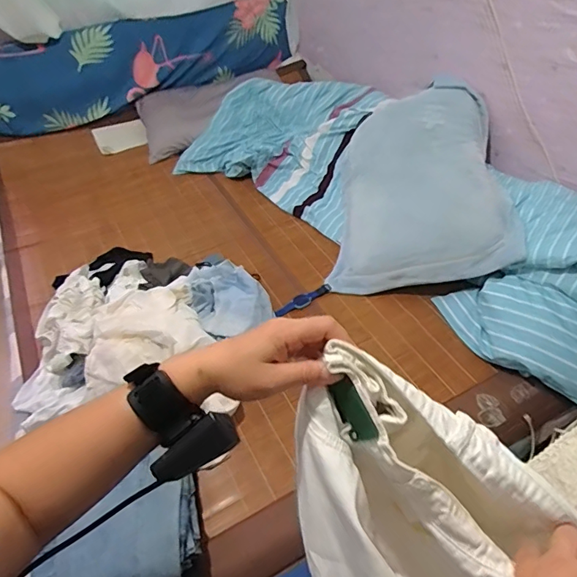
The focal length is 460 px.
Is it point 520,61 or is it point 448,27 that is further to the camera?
point 448,27

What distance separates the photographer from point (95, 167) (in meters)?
1.77

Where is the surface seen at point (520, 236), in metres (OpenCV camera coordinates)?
(0.563, -0.127, 1.113)

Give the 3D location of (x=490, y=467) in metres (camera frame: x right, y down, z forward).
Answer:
(0.165, 0.146, 0.375)

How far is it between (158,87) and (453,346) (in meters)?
1.56

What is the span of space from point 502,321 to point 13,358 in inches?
46.88

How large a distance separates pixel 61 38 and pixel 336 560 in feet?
6.33

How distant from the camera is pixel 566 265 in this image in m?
1.01

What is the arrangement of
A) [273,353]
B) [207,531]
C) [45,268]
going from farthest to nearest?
[45,268] > [207,531] > [273,353]

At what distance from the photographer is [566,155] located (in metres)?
1.21

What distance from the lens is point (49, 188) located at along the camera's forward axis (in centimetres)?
167.5

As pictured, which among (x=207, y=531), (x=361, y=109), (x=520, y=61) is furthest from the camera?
(x=361, y=109)

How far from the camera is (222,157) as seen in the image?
170.6 centimetres

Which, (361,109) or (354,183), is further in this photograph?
(361,109)

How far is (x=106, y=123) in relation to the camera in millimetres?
1885

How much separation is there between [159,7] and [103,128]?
0.51m

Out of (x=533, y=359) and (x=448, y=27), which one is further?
(x=448, y=27)

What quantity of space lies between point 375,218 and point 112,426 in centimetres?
109.0

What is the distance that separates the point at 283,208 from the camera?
157.6 cm

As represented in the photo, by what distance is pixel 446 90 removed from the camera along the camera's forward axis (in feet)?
4.40

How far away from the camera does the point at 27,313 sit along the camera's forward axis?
1.23 m

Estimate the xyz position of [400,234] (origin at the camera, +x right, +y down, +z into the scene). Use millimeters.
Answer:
(307, -149, 1262)

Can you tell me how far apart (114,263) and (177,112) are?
0.89 meters
